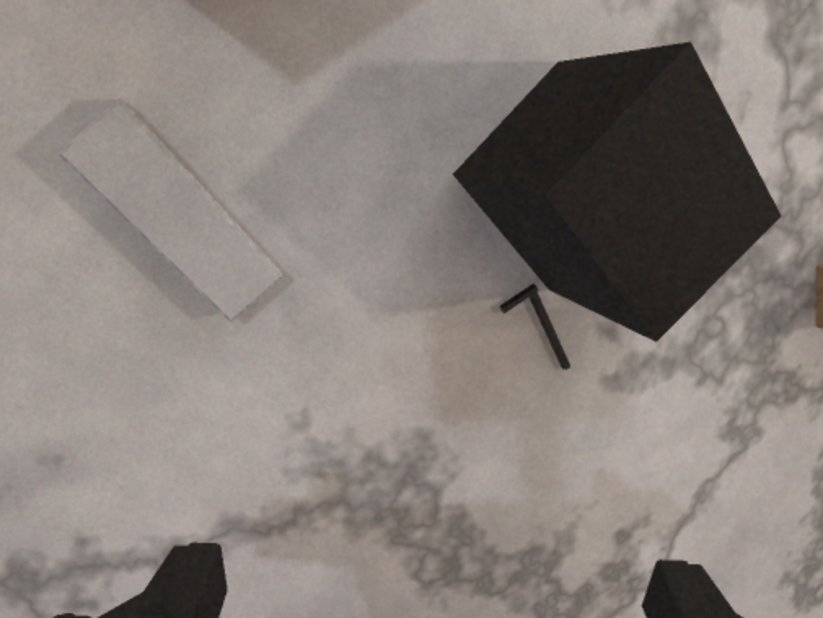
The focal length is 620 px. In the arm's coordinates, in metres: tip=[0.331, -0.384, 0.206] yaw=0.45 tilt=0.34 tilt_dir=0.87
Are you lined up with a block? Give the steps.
Block: pixel (170, 209)
Where the gripper would land: (336, 388)
Gap right in the picture ≈ -0.053 m
Gap up in the picture ≈ 0.068 m
Picture right, in the arm's axes = (cos(yaw), sin(yaw)) = (cos(0.45), sin(0.45)) = (0.900, 0.435)
Picture up, in the arm's axes = (-sin(yaw), cos(yaw)) = (-0.435, 0.900)
Move = gap right · picture right + gap up · picture up = -0.053 · (0.900, 0.435) + 0.068 · (-0.435, 0.900) = (-0.077, 0.038) m
New position = tip + move = (0.331, -0.384) + (-0.077, 0.038) = (0.254, -0.346) m
Length of the move = √((-0.077)² + 0.038²) = 0.086 m
Lined up (within 0.02 m)? 0.086 ≥ 0.02, so no
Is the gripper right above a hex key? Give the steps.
Hex key: pixel (543, 320)
Where the gripper would land: (336, 388)
Gap right in the picture ≈ 0.084 m
Gap up in the picture ≈ 0.024 m
Picture right, in the arm's axes = (cos(yaw), sin(yaw)) = (cos(0.45), sin(0.45)) = (0.900, 0.435)
Picture up, in the arm's axes = (-sin(yaw), cos(yaw)) = (-0.435, 0.900)
Move = gap right · picture right + gap up · picture up = 0.084 · (0.900, 0.435) + 0.024 · (-0.435, 0.900) = (0.065, 0.058) m
New position = tip + move = (0.331, -0.384) + (0.065, 0.058) = (0.396, -0.326) m
Length of the move = √(0.065² + 0.058²) = 0.087 m
Lined up (within 0.02 m)? 0.087 ≥ 0.02, so no
